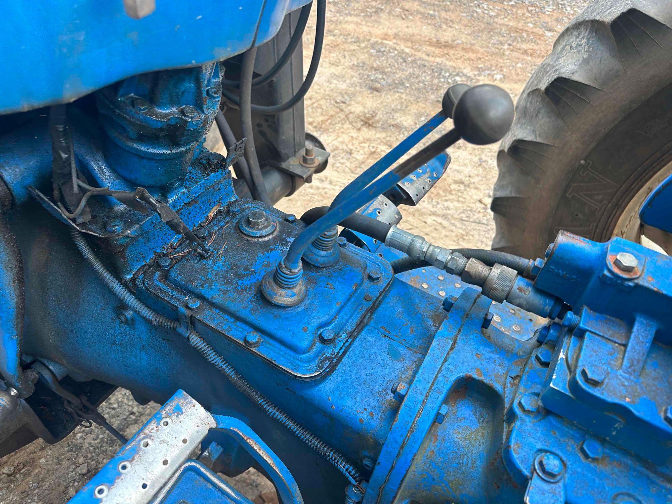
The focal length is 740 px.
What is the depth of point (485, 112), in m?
0.635
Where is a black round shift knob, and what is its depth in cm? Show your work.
Pixel: (483, 114)
Edge pixels: (460, 135), (507, 92)
Size in pixels = √((507 - 460)² + (135 - 92)²) = 64 px
True size ≈ 5.5 cm
Distance = focal length × true size / size in pixels = 740 × 5.5 / 64 = 63.6 cm
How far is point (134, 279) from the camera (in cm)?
87.0
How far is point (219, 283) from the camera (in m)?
0.868
